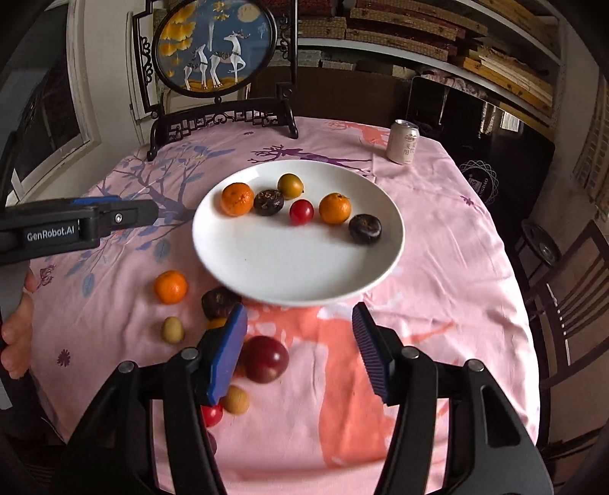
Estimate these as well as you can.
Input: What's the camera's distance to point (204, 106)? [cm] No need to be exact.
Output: 48 cm
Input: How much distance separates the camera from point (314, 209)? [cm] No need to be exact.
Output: 32 cm
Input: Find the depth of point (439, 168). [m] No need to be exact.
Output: 0.45 m
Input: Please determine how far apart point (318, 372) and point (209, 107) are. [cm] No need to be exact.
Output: 61 cm
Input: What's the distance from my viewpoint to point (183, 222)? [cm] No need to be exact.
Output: 30 cm
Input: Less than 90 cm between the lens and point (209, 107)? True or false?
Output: true
